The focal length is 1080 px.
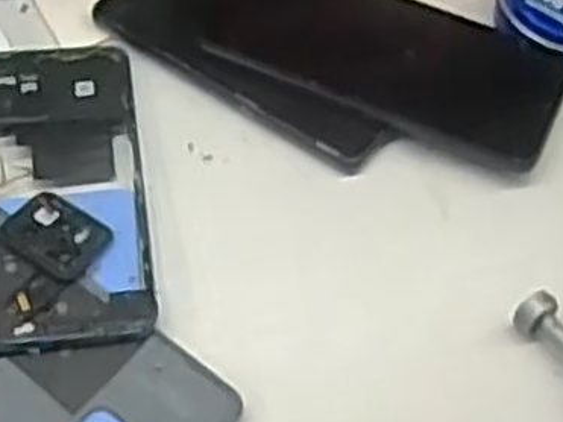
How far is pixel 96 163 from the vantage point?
0.481 meters

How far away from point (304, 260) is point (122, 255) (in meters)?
0.078

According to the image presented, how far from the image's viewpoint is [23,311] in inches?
17.00

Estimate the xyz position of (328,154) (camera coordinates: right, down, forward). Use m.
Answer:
(0.021, -0.025, 0.486)

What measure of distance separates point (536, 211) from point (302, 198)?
3.99 inches

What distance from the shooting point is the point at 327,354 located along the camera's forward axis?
43.4 cm

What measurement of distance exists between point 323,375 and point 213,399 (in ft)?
0.148

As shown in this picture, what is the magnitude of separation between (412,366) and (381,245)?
0.058 meters

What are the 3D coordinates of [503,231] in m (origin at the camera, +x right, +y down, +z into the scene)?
(0.095, 0.009, 0.470)

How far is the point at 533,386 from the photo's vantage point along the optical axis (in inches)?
16.97

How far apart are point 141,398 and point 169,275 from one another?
0.196 feet

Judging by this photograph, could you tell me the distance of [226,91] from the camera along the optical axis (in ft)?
1.668

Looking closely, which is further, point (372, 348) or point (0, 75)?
point (0, 75)

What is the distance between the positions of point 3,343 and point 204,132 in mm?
138

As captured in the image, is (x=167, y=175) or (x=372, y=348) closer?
(x=372, y=348)

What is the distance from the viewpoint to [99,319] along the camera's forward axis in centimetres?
42.8

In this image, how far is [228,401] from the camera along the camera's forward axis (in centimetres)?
41.7

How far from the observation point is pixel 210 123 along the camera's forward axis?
1.644ft

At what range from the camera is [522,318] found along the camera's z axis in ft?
1.445

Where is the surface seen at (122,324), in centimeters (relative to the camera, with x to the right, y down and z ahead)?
(-6.3, 4.5, 42.6)

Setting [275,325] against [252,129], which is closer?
[275,325]
